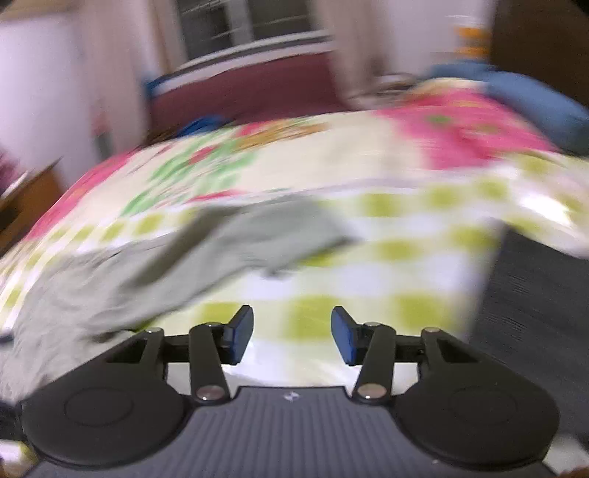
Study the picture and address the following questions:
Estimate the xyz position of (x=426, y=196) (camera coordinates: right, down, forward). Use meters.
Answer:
(0.221, -0.079, 0.402)

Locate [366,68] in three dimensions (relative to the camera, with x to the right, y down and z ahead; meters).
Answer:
(0.499, -1.163, 1.492)

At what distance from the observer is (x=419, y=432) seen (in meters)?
0.040

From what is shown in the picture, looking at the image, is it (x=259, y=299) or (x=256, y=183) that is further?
(x=256, y=183)

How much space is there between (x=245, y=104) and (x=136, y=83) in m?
0.975

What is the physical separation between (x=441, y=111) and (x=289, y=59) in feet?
4.748

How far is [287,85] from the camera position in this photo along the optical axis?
167.0cm

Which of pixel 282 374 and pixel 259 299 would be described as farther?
pixel 259 299

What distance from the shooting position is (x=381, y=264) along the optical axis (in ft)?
1.046

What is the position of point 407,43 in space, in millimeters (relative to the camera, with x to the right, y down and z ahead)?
(845, -1454, 1445)

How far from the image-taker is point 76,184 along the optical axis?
0.969 meters

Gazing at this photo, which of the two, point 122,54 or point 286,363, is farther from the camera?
point 122,54

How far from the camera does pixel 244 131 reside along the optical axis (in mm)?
914

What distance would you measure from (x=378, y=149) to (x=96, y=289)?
611mm

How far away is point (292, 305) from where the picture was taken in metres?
0.287

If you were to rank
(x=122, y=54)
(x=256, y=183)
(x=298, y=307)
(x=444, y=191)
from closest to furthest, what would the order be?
(x=298, y=307), (x=444, y=191), (x=256, y=183), (x=122, y=54)

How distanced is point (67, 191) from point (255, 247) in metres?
1.145

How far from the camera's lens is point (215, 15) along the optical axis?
1.611 m

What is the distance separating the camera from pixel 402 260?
1.040 ft

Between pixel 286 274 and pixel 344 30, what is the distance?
5.970ft

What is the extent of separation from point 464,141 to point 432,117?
152 mm

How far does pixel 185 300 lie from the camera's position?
0.310m

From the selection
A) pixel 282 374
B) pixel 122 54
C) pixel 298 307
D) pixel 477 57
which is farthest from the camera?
pixel 122 54
